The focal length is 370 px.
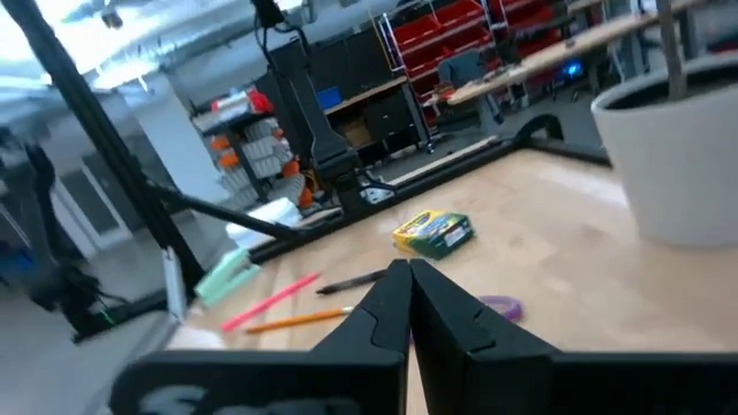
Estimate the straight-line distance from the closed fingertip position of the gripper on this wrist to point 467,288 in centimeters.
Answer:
32.4

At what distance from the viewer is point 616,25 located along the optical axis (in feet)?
8.042

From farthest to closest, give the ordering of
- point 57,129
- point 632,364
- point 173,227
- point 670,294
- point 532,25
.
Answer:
point 57,129 → point 532,25 → point 173,227 → point 670,294 → point 632,364

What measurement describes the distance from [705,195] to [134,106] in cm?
639.6

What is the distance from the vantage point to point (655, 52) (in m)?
3.193

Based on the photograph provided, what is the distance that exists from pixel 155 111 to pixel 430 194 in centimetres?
581.2

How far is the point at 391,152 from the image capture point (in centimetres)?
485.8

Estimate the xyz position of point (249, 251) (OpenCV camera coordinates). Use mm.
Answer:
(-256, 87, 789)

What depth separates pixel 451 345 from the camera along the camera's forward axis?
66 millimetres

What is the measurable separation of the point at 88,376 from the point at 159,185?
2.797 m

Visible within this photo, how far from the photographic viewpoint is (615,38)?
2.313 m

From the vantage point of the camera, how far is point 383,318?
0.226 feet

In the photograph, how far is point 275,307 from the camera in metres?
0.561

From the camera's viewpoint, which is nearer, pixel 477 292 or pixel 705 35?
pixel 477 292

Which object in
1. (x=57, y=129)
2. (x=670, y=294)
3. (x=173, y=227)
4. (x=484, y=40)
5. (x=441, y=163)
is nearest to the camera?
(x=670, y=294)

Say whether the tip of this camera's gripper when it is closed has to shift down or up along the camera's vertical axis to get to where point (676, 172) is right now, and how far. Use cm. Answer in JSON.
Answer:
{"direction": "up", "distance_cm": 4.9}

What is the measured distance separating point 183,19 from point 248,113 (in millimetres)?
3128

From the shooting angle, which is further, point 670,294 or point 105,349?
point 105,349

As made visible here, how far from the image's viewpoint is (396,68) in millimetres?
4546

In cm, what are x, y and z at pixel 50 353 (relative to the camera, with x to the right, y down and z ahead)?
(-291.9, 129.9, 336.1)

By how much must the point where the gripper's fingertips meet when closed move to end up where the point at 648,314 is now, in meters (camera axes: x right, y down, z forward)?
(0.205, 0.062, 0.178)

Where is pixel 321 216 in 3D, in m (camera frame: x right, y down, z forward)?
(-0.112, 0.012, 0.842)

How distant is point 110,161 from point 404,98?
4.176m

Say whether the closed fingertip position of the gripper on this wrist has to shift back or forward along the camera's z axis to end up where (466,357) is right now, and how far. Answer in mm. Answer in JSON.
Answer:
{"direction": "back", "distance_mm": 51}

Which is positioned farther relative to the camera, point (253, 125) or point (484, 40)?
point (484, 40)

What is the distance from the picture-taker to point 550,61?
7.762 feet

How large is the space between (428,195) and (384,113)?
4.002 metres
